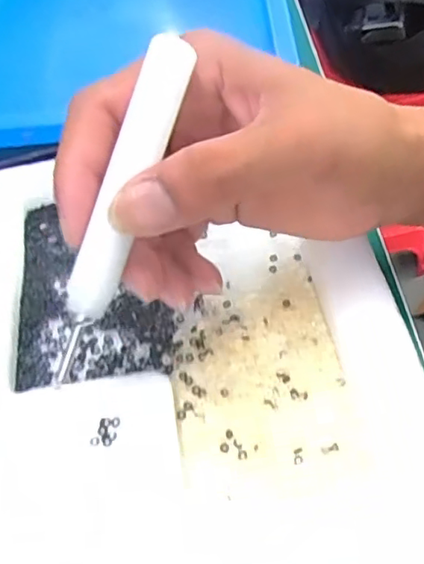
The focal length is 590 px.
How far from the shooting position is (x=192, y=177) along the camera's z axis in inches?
7.02

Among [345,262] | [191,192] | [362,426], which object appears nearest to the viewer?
[191,192]

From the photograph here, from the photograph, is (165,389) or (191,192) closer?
(191,192)

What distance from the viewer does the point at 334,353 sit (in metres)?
0.25

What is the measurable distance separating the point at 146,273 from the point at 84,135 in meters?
0.05

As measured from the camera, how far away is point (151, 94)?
0.635 ft

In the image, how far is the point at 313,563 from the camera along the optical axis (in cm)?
19.8

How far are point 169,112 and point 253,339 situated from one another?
0.11 meters

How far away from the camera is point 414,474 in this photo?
21.2cm

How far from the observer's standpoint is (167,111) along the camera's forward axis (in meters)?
0.20

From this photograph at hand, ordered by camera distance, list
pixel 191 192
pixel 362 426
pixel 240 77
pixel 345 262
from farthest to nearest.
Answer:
pixel 345 262, pixel 362 426, pixel 240 77, pixel 191 192

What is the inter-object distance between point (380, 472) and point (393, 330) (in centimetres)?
5.8

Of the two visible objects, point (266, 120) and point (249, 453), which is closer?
point (266, 120)

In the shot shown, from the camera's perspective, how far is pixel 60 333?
27.3 centimetres

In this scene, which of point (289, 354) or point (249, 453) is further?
point (289, 354)

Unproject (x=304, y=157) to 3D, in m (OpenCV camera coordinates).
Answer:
(0.029, -0.039, 0.183)

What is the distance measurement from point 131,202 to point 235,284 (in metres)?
0.11

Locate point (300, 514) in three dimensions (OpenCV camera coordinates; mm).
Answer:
(32, 85, 210)

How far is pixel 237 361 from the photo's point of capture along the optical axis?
9.87 inches

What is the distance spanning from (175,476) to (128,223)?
94 mm

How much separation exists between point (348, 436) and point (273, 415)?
0.03 metres

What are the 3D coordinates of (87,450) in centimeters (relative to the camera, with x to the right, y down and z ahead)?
(-4.6, 6.2, 21.7)

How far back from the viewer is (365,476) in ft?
0.71
